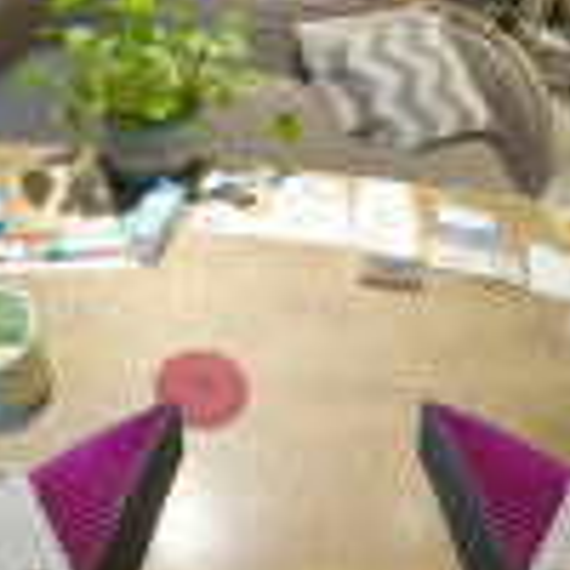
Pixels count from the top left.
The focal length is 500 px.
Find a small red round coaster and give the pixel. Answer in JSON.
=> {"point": [202, 390]}
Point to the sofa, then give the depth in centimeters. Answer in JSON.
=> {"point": [230, 122], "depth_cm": 125.8}
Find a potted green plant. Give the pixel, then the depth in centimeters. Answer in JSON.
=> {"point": [145, 82], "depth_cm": 53.6}
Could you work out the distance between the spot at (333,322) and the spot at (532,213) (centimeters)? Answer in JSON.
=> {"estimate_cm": 45.9}
